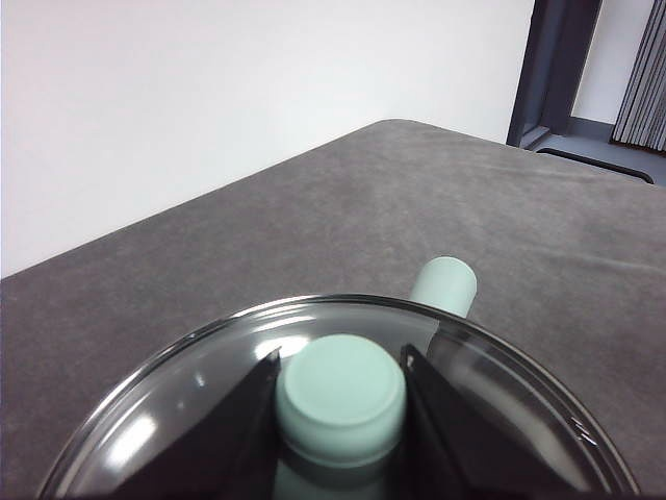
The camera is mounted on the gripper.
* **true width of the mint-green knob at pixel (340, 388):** 3 cm.
